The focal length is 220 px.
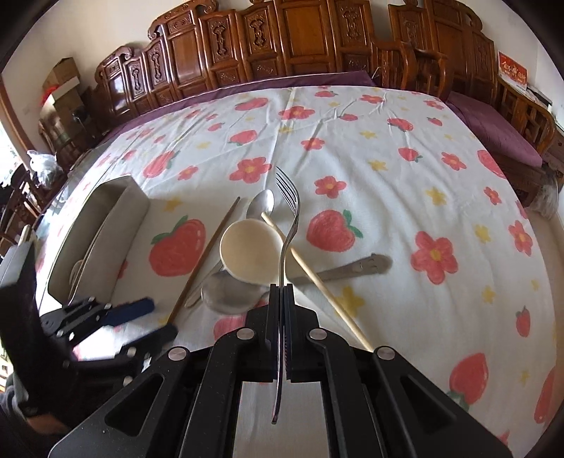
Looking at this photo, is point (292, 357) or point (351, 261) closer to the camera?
point (292, 357)

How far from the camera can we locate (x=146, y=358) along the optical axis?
0.403 ft

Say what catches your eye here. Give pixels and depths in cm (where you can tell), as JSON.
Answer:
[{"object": "shiny metal fork", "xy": [295, 215]}, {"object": "strawberry-print tablecloth", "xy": [387, 169], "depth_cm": 23.8}]

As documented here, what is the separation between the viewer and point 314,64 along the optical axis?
0.829 m

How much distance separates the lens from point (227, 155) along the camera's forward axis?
0.310 meters

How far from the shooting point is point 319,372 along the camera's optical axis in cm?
6.5

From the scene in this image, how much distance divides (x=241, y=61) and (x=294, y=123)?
3.117ft

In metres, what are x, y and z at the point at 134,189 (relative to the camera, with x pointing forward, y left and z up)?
(0.245, 0.202, 0.067)

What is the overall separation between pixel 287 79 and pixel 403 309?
41.54 inches

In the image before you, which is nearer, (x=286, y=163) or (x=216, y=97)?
(x=286, y=163)

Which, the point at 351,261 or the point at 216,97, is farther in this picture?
the point at 216,97

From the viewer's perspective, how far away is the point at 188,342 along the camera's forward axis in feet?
0.536

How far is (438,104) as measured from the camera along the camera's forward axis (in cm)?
35.1

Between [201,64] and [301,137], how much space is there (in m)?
1.144

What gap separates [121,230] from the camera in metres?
0.225

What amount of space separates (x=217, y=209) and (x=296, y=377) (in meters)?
0.214

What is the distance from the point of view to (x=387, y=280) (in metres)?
0.166

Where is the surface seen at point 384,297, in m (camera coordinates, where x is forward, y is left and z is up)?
(0.159, -0.085, -0.049)
